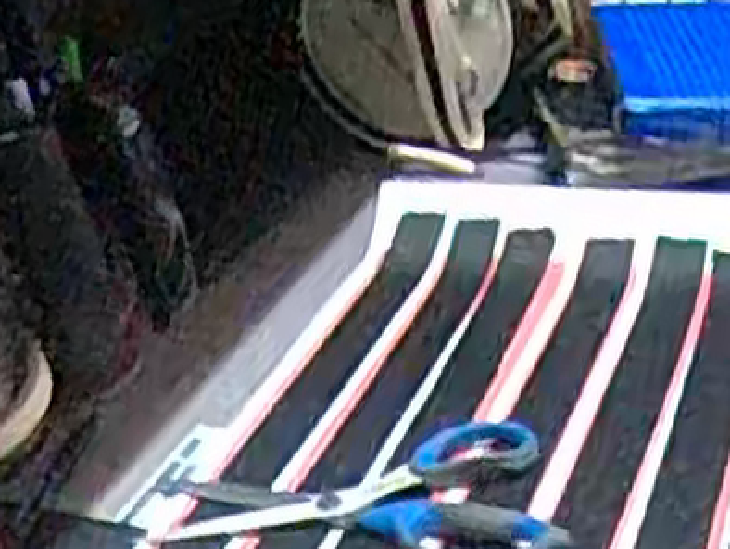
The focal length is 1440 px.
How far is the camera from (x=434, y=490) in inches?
22.27

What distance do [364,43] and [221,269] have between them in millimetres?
201

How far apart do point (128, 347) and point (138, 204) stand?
0.214 ft

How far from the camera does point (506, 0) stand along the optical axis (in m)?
0.838

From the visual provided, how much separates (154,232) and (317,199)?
0.188 meters

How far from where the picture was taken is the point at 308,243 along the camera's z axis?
77.8 cm

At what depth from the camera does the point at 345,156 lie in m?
0.863

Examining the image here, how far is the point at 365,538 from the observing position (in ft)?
1.762

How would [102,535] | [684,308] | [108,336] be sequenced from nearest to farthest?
1. [102,535]
2. [108,336]
3. [684,308]

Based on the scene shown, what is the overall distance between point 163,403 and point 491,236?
0.202 m

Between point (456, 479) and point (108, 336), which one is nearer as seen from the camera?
point (456, 479)

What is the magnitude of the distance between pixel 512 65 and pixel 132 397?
1.109ft

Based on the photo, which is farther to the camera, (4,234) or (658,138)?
(658,138)

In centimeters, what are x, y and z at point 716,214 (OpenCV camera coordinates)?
(16.8, -2.9, 71.1)

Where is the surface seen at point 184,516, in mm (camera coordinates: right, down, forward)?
(-72, 97, 574)

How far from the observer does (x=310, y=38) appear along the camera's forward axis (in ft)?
2.828

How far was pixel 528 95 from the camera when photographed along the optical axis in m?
0.858

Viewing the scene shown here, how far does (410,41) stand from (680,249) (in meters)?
0.224

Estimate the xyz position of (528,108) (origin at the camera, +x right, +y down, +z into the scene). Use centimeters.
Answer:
(9.6, -9.8, 86.0)

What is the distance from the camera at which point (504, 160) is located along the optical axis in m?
0.869

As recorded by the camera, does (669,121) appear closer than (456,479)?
No

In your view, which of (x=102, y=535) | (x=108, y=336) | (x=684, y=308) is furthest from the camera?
(x=684, y=308)

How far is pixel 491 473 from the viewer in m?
0.573
